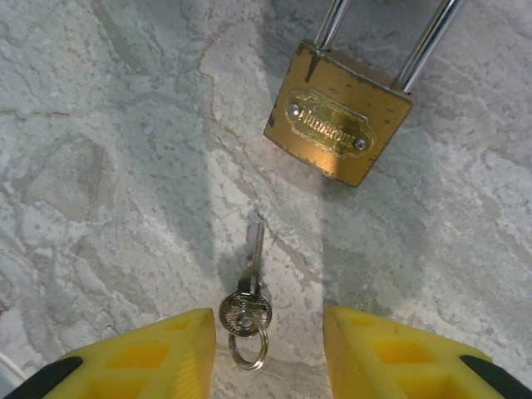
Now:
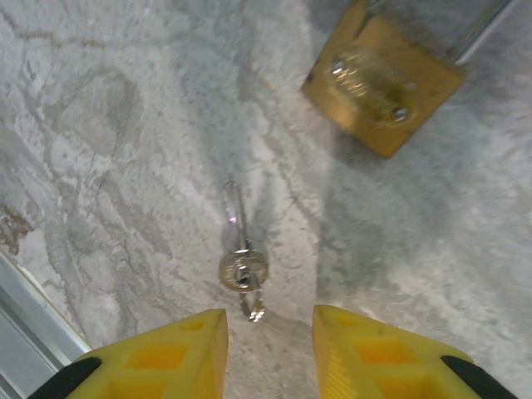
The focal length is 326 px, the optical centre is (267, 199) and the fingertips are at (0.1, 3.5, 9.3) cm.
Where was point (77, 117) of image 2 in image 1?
[47, 186]
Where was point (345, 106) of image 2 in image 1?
[308, 143]
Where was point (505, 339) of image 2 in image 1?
[504, 347]
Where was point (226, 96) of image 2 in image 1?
[194, 147]
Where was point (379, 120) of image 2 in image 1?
[343, 152]
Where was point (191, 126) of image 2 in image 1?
[163, 181]
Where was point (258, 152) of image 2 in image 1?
[232, 197]
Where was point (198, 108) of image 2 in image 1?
[168, 162]
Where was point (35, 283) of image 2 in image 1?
[13, 367]
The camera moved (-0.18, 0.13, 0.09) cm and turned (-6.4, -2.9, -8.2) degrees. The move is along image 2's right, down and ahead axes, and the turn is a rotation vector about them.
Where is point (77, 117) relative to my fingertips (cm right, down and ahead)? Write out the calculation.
Same point in image 1: (47, 186)
Lens distortion: small
With the camera's turn undone = (47, 186) rotated by (6.4, 2.9, 8.2) degrees = (74, 121)
Disparity in y = 121 - 117 = 4 px, too small to triangulate
Estimated depth: about 11.4 cm
Right of the camera = (x - centre x) * depth / focal length = (77 - 267) * 11.4 / 326 = -6.6 cm
Down from the camera = (y - centre y) * depth / focal length = (117 - 199) * 11.4 / 326 = -2.9 cm
From the fingertips = (right, down, depth) - fingertips = (-6.6, -2.9, 11.4) - (0.1, 3.5, 9.3) = (-6.7, -6.4, 2.1) cm
If I closed now, would that point be between the fingertips? no
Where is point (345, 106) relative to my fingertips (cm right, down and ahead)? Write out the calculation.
Same point in image 1: (308, 143)
Lens distortion: small
With the camera's turn undone = (308, 143) rotated by (6.4, 2.9, 8.2) degrees = (337, 112)
Disparity in x = 337 - 345 = -8 px, too small to triangulate
Estimated depth: about 7.8 cm
Right of the camera = (x - centre x) * depth / focal length = (345 - 267) * 7.8 / 326 = 1.9 cm
Down from the camera = (y - centre y) * depth / focal length = (106 - 199) * 7.8 / 326 = -2.2 cm
From the fingertips = (right, down, depth) - fingertips = (1.9, -2.2, 7.8) - (0.1, 3.5, 9.3) = (1.8, -5.7, -1.5) cm
If I closed now, would that point be between the fingertips? no
